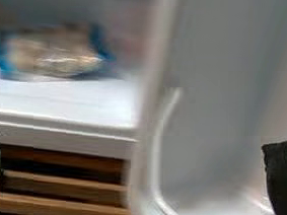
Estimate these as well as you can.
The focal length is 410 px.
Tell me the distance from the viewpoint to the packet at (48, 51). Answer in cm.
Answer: 42.8 cm
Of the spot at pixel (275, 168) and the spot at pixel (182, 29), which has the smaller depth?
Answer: the spot at pixel (275, 168)
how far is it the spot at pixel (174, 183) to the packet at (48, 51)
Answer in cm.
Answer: 26.2 cm
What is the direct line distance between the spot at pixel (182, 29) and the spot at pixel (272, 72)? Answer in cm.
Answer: 6.2 cm
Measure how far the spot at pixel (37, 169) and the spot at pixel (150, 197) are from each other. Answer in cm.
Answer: 19.9 cm
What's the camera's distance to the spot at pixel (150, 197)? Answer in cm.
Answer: 20.5 cm
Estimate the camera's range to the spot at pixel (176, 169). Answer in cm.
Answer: 21.3 cm
